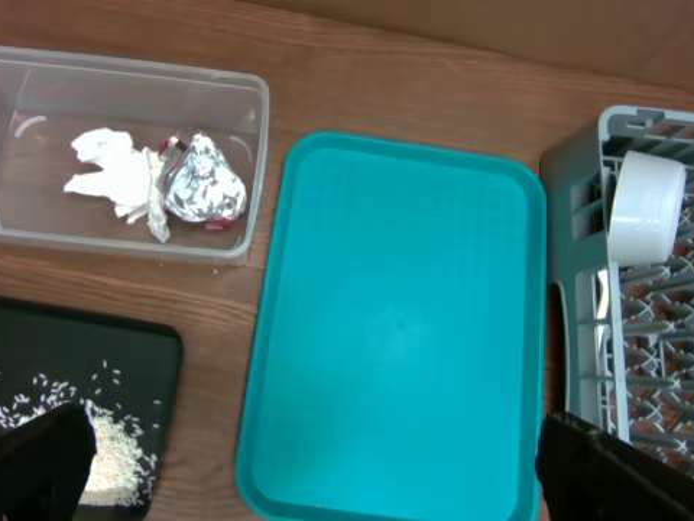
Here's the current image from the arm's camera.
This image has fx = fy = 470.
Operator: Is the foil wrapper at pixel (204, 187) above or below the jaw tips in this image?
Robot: Above.
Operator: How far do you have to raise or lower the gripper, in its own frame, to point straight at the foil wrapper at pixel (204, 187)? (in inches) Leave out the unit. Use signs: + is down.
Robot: 2.9
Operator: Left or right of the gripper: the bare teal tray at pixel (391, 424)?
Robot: right
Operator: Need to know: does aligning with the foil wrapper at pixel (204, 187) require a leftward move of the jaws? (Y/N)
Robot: Y.
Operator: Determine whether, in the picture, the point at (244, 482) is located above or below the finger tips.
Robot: Below.
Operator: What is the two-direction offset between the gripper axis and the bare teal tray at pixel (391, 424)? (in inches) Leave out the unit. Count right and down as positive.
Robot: (3.0, 11.5)
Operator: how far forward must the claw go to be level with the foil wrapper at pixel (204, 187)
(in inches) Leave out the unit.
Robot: 15.8
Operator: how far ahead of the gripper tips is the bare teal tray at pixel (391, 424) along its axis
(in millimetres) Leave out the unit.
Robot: 292
